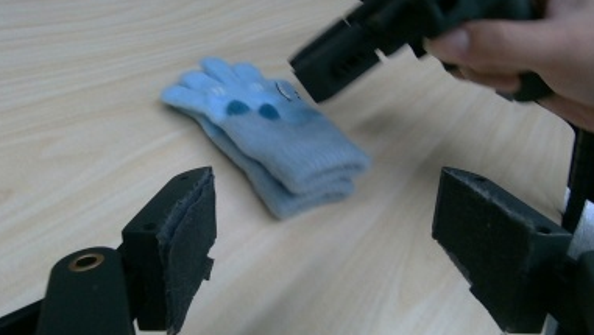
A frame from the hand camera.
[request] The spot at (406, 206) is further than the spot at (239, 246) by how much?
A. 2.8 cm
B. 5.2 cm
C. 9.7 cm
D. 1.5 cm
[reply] B.
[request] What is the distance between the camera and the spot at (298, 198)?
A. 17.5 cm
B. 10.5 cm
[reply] A.
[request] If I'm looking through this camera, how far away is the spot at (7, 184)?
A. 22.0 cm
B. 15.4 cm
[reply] B.
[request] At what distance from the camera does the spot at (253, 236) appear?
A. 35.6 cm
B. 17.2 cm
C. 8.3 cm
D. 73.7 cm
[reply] B.
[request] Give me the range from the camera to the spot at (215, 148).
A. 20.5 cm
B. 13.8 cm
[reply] A.
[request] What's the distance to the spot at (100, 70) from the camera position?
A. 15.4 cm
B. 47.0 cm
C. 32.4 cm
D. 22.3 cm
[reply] D.
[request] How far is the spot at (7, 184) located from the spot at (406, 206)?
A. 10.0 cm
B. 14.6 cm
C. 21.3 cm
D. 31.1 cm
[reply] C.
